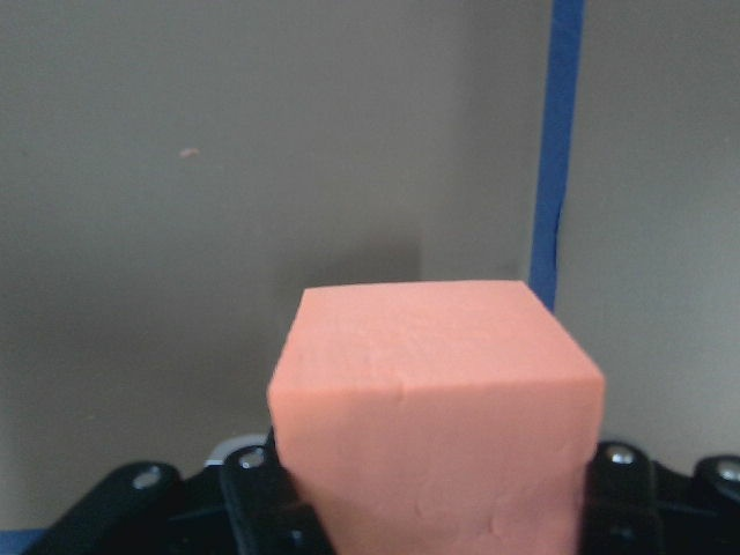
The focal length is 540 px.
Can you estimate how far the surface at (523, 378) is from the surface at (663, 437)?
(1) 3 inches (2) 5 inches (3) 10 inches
(2)

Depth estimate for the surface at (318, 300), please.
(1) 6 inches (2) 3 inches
(1)

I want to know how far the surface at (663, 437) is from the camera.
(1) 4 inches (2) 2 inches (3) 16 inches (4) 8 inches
(4)

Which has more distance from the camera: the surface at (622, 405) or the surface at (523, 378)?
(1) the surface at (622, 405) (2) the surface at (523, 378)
(1)

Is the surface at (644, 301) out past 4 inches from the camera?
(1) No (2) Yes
(2)

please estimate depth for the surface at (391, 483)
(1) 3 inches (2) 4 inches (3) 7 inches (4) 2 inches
(2)

